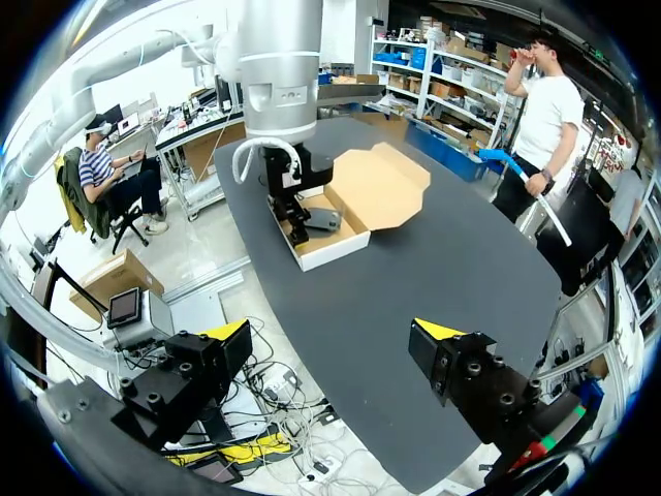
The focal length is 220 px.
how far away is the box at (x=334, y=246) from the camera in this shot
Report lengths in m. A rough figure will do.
It's about 0.39m away.
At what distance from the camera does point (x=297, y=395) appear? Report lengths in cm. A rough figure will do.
81cm or so.
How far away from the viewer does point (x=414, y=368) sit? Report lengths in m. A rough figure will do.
0.28m.
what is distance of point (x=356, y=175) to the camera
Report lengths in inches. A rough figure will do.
Its depth is about 19in.
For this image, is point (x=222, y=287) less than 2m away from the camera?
yes
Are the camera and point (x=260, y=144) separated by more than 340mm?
no
